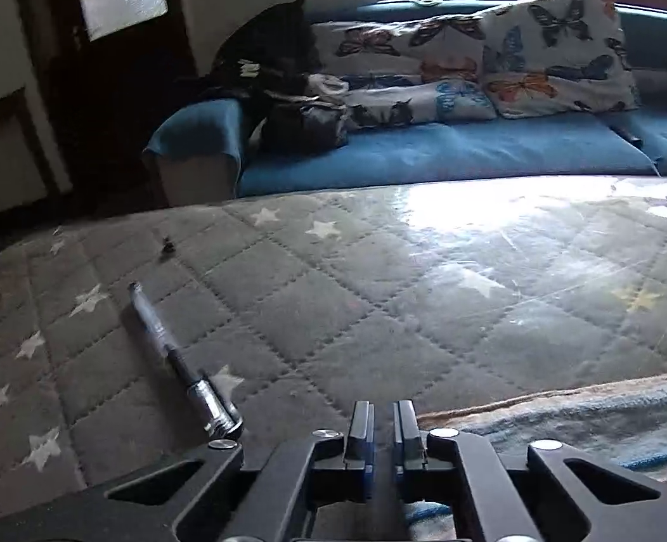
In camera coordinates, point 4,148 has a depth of 78.5 inches.
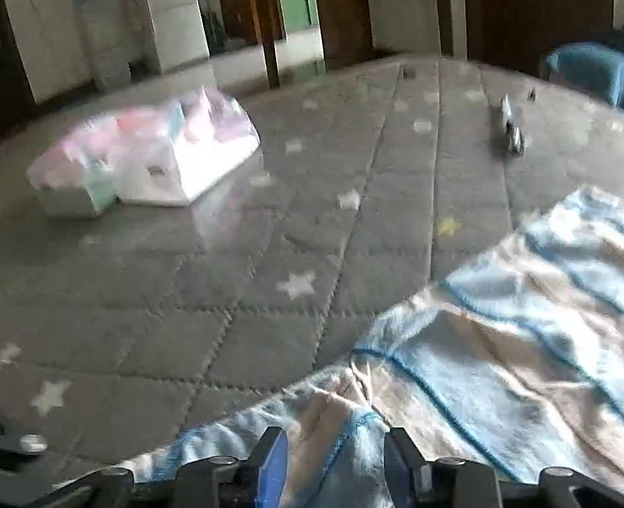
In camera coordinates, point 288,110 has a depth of 21.6 inches.
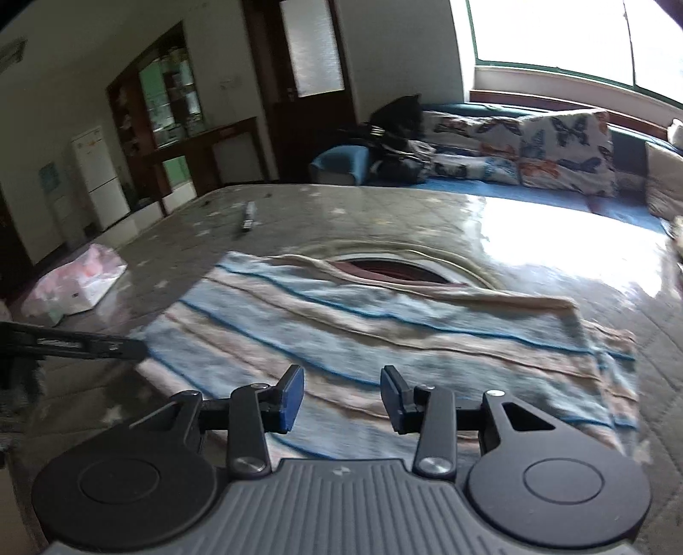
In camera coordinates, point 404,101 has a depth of 63.2 inches.
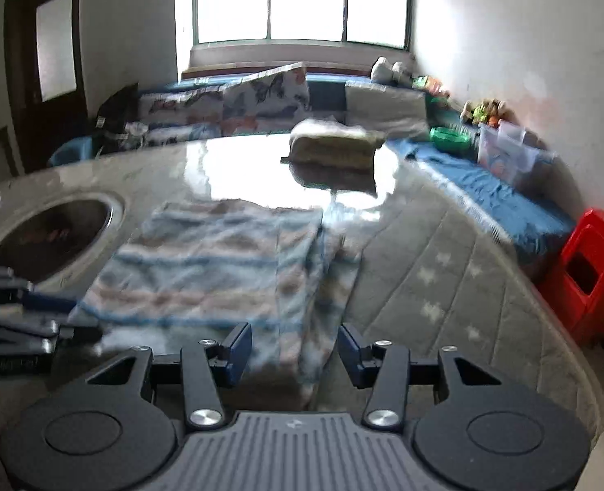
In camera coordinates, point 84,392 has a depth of 2.1 inches.
